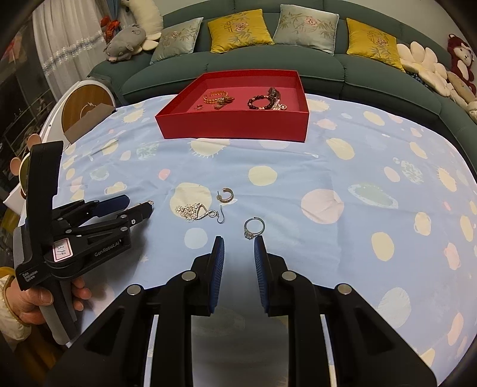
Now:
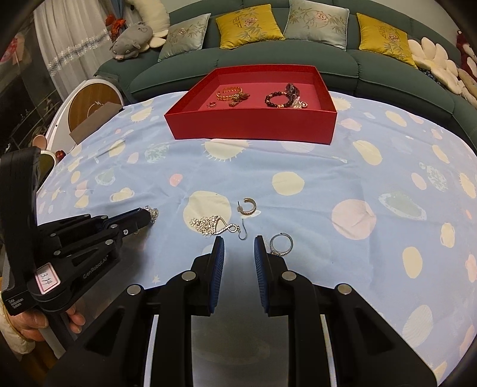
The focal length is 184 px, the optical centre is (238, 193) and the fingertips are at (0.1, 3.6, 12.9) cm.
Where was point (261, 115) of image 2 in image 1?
[243, 117]
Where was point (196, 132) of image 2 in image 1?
[183, 132]
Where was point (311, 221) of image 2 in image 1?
[282, 207]
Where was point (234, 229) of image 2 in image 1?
[213, 214]
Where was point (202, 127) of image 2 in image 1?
[189, 127]
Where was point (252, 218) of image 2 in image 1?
[229, 205]
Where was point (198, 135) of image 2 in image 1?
[185, 134]
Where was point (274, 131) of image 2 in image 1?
[254, 130]
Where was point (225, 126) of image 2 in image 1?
[210, 127]
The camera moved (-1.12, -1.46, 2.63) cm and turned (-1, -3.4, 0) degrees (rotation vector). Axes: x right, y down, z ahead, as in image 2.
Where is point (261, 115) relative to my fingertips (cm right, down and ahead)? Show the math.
In image 1: (243, 117)
Lens distortion: small
With the camera's turn undone = (243, 117) rotated by (1, 3.4, 0) degrees = (254, 113)
Disparity in x = 254 - 261 = -7 px, too small to triangulate
Estimated depth ≈ 21.3 cm
Right of the camera ≈ 2.9 cm
Down from the camera ≈ -9.6 cm
From the fingertips = (right, down, depth) - fingertips = (2.9, -9.6, 21.3) - (0.1, 3.6, 12.9) = (2.8, -13.2, 8.4) cm
Between the fingers? no
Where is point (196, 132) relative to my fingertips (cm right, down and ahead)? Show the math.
In image 1: (183, 132)
Lens distortion: small
With the camera's turn undone = (183, 132) rotated by (1, 3.4, 0) degrees = (194, 129)
Disparity in y = 129 - 132 = -3 px, too small to triangulate
Estimated depth ≈ 26.0 cm
Right of the camera ≈ -6.4 cm
Down from the camera ≈ -9.1 cm
From the fingertips = (right, down, depth) - fingertips = (-6.4, -9.1, 26.0) - (0.1, 3.6, 12.9) = (-6.5, -12.7, 13.1) cm
Between the fingers? no
